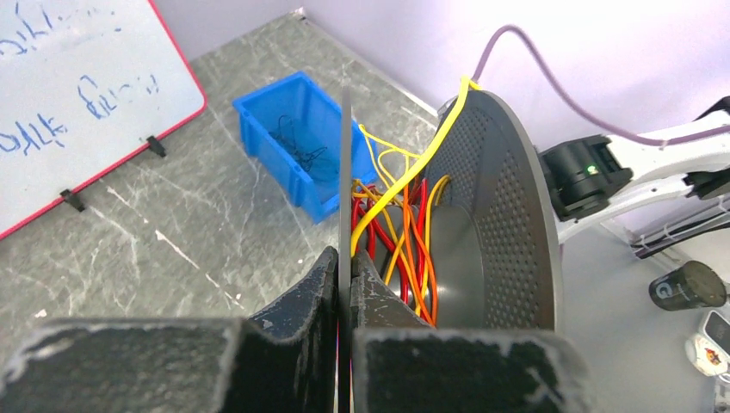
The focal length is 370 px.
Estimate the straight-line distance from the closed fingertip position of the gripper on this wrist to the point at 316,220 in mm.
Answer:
505

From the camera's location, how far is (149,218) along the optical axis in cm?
60.9

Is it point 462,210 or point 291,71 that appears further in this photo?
point 291,71

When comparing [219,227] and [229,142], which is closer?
[219,227]

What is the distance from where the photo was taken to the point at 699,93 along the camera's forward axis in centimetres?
59.9

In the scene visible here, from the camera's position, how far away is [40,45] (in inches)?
19.97

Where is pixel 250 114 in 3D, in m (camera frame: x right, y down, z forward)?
(-0.190, -0.158, 0.618)

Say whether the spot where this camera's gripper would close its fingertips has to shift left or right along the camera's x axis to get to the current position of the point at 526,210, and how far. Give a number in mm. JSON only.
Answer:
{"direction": "right", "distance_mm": 69}

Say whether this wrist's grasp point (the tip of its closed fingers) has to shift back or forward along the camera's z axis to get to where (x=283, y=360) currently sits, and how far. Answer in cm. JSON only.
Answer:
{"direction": "back", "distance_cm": 10.4}

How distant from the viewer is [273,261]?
62.1cm

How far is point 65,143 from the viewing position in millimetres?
556

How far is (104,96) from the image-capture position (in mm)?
578

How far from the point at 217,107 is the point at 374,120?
331 mm

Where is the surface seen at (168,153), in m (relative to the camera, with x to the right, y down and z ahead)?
(-0.358, -0.101, 0.676)

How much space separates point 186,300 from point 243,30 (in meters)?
0.636

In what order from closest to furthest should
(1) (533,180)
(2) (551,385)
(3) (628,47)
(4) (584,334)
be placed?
(2) (551,385)
(1) (533,180)
(3) (628,47)
(4) (584,334)

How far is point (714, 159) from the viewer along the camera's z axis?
443mm

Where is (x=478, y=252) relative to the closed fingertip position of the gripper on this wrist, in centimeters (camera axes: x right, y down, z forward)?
(6.1, 0.4, 3.0)

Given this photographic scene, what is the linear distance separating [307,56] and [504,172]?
2.714 ft

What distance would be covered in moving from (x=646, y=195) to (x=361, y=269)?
576 mm

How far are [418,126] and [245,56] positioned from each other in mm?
424

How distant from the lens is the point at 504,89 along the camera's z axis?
799 millimetres

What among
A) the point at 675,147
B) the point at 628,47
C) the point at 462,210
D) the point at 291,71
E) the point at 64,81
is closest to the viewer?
the point at 462,210

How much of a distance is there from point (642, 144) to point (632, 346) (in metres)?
0.465

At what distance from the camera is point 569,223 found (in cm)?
54.6

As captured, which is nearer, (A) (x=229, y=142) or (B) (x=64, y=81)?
(B) (x=64, y=81)

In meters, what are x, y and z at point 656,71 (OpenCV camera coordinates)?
(0.488, -0.229, 0.613)
